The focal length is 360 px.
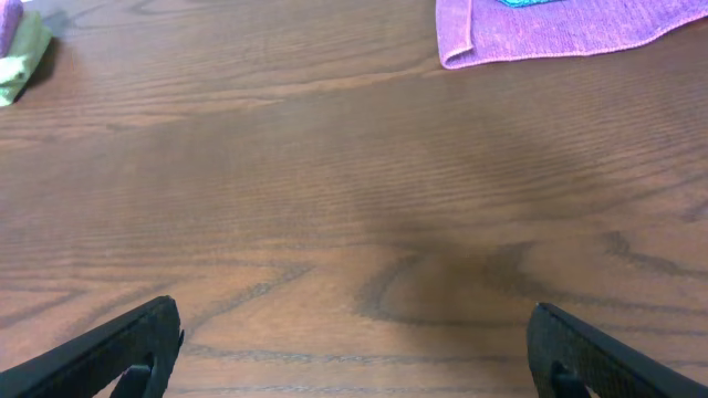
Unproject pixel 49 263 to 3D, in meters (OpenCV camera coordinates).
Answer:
(-0.267, 0.059, 0.314)

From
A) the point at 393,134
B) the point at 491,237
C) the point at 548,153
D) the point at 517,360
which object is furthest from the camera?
the point at 393,134

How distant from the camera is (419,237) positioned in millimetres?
266

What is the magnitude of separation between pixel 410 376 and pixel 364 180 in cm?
14.9

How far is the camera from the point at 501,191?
0.27 metres

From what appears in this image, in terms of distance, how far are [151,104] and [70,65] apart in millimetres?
182

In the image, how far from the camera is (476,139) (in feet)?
0.98

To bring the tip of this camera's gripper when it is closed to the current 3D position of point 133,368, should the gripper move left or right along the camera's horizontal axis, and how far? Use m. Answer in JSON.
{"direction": "left", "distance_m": 0.050}

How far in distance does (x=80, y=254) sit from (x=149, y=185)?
0.271 feet

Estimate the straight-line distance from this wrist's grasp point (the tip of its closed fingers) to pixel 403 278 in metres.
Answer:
0.16

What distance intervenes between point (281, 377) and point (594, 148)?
0.28 metres

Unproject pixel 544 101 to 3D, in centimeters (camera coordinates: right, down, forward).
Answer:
(16.7, -8.3, 30.6)

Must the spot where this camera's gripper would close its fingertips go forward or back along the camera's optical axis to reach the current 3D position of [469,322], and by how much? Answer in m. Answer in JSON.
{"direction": "forward", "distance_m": 0.136}

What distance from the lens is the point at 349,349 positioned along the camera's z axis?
23.5 cm

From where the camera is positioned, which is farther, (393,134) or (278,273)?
(393,134)

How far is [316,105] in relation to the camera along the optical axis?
0.35 m

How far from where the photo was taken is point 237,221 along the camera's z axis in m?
0.30

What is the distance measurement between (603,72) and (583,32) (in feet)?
0.16

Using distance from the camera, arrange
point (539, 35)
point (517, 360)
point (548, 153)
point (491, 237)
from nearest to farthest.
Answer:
point (517, 360) < point (491, 237) < point (548, 153) < point (539, 35)

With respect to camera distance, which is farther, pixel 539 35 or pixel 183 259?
pixel 539 35

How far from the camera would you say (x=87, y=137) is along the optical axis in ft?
1.28

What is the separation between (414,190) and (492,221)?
0.06 metres

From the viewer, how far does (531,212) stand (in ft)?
0.85

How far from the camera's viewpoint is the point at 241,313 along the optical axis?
261 millimetres

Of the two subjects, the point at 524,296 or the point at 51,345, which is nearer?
the point at 524,296

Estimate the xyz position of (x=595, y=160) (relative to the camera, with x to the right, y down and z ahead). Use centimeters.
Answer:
(18.6, -2.8, 27.0)

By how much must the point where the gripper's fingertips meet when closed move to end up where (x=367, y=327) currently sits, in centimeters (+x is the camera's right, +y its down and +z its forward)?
(1.2, 5.3, 14.6)
